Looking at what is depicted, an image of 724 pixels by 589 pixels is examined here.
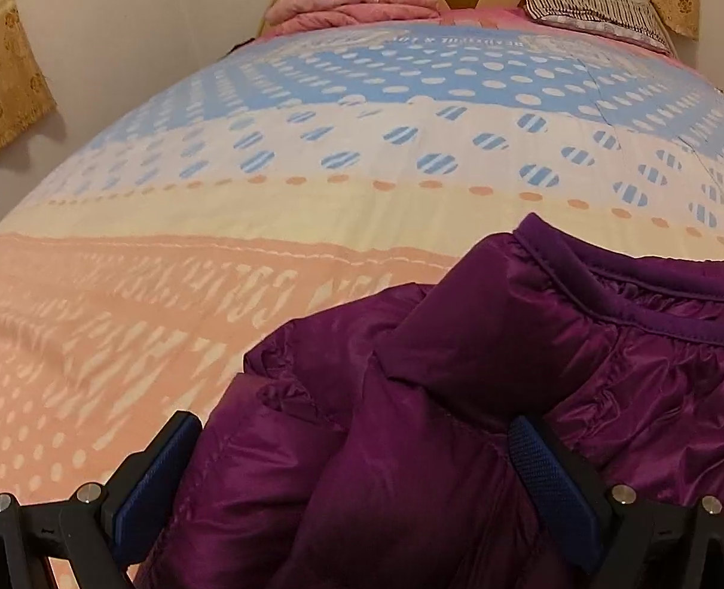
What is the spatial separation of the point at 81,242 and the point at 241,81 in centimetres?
43.8

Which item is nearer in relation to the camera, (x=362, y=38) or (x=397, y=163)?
(x=397, y=163)

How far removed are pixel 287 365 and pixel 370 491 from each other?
0.052 m

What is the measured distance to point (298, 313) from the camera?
170 millimetres

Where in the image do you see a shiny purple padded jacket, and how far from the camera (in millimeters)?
(650, 374), 85 millimeters

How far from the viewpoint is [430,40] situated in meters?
0.599

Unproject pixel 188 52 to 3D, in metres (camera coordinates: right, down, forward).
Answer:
(-0.969, -1.375, 1.581)

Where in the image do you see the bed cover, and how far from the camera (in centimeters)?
(172,194), 27.8 centimeters

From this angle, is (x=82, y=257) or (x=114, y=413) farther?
(x=82, y=257)

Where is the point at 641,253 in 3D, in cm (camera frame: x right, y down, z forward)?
(16.0, -2.5, 16.6)

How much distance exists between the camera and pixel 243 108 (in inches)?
16.06

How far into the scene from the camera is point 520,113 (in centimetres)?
30.0

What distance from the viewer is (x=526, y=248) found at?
0.085 metres

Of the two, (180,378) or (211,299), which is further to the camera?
(211,299)

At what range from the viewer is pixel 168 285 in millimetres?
198

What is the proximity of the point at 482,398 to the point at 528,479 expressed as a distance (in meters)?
0.027

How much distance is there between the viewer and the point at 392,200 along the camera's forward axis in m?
0.221

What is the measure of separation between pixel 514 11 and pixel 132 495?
1568mm

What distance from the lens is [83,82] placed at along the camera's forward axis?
1062mm
